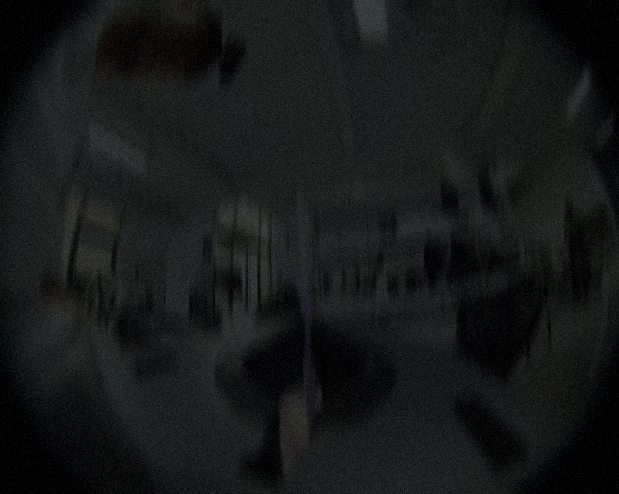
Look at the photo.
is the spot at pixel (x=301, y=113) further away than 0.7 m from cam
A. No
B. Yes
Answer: B
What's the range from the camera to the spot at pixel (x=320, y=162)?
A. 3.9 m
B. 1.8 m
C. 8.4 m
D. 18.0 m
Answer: B
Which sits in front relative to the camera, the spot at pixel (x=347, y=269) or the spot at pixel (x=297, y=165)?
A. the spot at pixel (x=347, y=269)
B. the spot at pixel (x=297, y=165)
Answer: B
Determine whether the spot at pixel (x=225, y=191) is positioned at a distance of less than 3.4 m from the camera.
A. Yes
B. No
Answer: A
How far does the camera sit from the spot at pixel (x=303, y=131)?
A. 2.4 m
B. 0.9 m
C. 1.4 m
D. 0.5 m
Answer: C
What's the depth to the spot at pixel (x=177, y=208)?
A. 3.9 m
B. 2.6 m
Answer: B
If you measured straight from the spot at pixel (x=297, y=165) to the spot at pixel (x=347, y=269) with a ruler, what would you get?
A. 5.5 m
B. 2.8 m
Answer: A
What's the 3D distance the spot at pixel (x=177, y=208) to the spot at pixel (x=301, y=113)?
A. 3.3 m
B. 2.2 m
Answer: A
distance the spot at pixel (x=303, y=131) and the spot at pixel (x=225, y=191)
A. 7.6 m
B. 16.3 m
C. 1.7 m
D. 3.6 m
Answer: C
